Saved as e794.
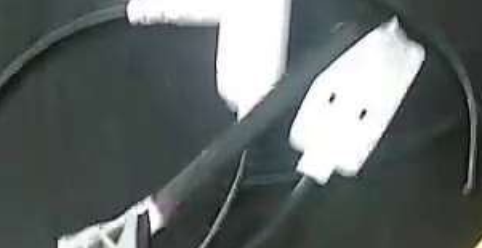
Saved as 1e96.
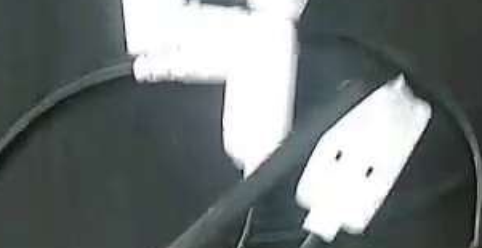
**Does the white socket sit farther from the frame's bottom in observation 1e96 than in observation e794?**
no

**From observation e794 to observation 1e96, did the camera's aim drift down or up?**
up

